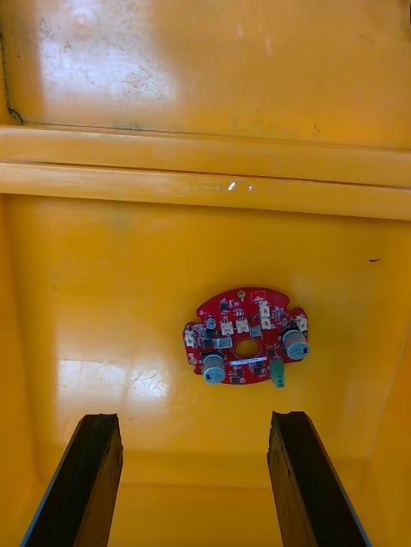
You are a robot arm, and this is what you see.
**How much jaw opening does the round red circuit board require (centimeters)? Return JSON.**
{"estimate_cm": 8.9}

